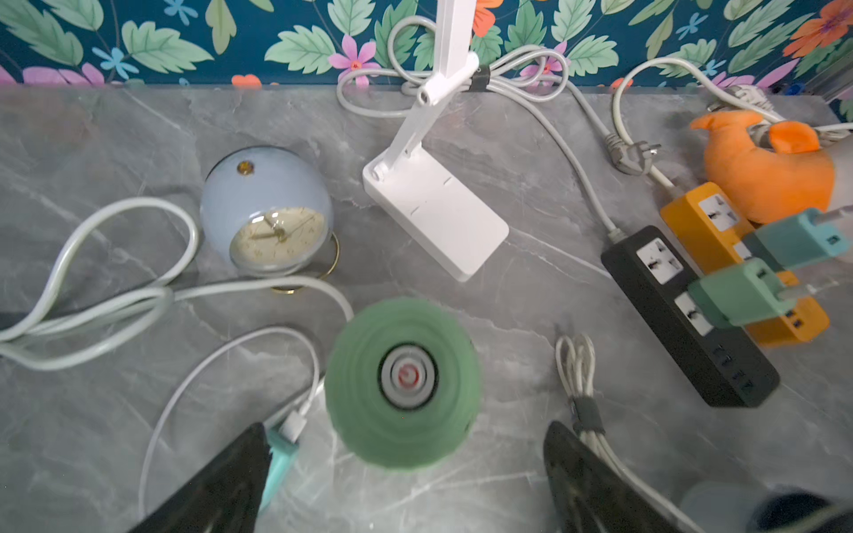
(1) how far is the green grinder at column 400, row 383 in front of gripper along the direction its pointing
I need it in cm. A rough figure will do. Format: JSON
Solution: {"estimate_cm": 4}
(2) am I lined up on the green grinder at column 400, row 383 to within 1 centimetre
Format: JSON
Solution: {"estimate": false}
